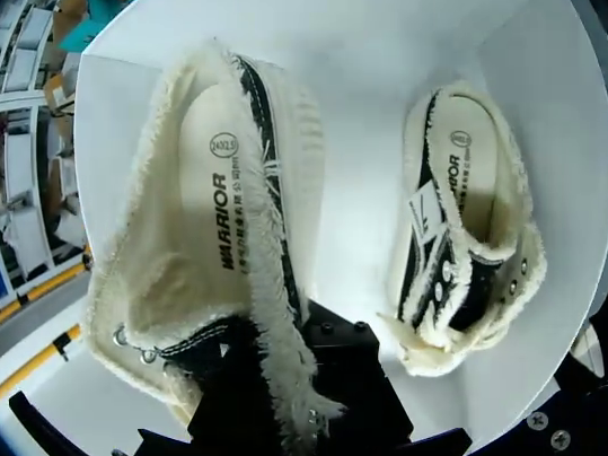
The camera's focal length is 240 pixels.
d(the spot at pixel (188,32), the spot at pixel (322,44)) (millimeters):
158
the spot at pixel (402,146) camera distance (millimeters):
177
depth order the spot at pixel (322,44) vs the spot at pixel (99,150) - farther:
spot at pixel (99,150)
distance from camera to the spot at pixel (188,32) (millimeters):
176
